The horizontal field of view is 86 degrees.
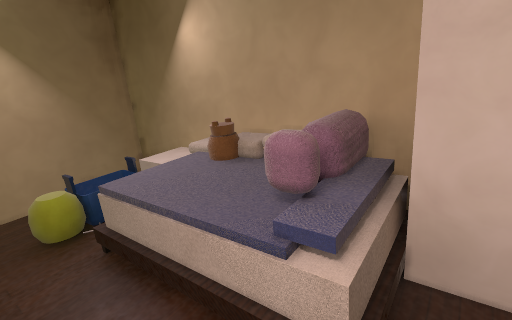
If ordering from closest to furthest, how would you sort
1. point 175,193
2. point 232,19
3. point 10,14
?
point 175,193 → point 232,19 → point 10,14

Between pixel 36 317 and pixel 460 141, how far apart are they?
8.743 ft

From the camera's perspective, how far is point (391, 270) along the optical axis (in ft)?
4.935

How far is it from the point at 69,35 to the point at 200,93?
1.870 m

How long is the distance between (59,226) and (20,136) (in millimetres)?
1429

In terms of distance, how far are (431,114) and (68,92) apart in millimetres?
3940

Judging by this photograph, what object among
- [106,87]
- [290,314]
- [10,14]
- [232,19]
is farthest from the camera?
[106,87]

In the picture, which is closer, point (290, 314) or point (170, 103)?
point (290, 314)

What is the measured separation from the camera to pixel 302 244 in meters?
1.303

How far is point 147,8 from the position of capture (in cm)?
335.7

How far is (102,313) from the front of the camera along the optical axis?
171.9cm

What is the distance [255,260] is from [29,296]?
177.5 centimetres

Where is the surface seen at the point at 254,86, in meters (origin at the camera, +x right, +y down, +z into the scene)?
(-0.015, -0.733, 2.748)

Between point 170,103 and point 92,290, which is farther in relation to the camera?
point 170,103

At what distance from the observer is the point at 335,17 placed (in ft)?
6.955

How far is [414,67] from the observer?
6.263ft

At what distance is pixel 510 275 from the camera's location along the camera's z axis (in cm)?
141.3

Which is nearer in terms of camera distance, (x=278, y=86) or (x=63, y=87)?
(x=278, y=86)

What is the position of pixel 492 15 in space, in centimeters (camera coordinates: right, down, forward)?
(101.6, -62.1, 118.5)

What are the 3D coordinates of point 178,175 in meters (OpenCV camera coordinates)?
(-0.643, 0.129, 2.286)

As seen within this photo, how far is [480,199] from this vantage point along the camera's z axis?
1.397 m

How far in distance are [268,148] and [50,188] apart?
132.15 inches

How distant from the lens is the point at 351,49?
211.7cm
